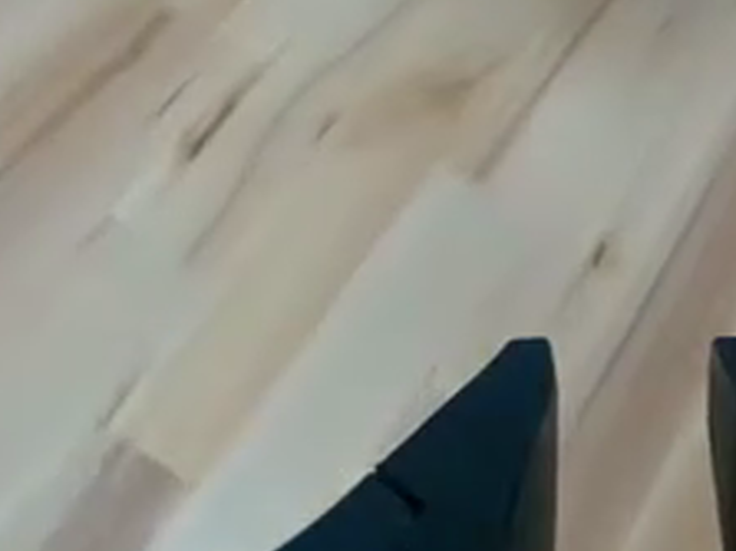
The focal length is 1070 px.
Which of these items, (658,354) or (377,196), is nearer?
(658,354)

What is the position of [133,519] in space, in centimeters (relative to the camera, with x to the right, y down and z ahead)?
(-7.4, 7.8, 36.8)

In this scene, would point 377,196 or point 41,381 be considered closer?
point 41,381

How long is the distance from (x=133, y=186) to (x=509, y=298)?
0.147 metres

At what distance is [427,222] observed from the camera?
41.0 cm

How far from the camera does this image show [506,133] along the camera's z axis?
42.6 cm

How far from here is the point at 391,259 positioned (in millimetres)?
405

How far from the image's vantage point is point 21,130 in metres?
0.426

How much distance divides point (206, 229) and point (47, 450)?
0.093 meters

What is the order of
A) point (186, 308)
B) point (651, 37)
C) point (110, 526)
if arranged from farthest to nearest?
point (651, 37) → point (186, 308) → point (110, 526)

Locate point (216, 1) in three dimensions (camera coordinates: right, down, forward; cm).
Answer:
(-6.1, -11.4, 45.1)

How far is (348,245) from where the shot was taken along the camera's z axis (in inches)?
16.01

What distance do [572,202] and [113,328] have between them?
6.88 inches

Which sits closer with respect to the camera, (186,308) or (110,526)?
(110,526)

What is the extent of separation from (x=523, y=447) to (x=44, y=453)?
0.323 m

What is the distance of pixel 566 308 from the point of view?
0.396 meters

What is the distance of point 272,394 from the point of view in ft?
1.260

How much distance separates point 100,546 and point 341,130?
0.173 meters

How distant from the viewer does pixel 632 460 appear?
372 millimetres

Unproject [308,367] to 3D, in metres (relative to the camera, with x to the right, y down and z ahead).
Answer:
(-0.019, 0.032, 0.388)

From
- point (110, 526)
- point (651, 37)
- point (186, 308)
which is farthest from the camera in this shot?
point (651, 37)

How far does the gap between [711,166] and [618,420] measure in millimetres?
116

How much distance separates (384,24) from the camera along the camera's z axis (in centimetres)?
44.7
